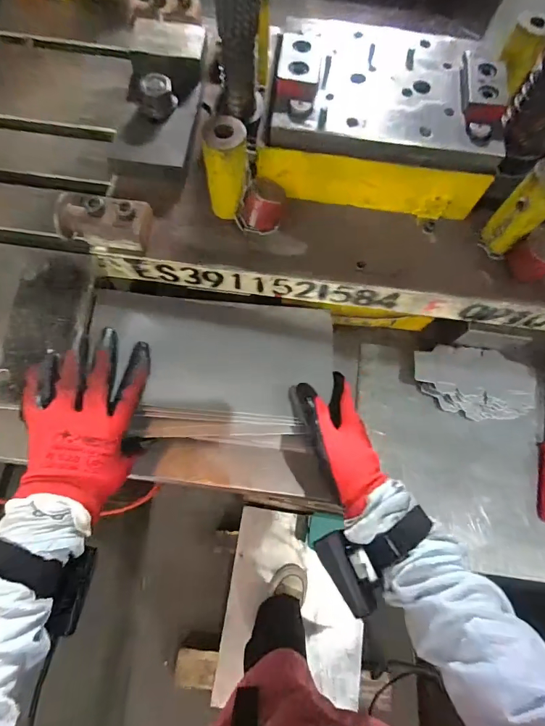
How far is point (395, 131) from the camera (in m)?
0.387
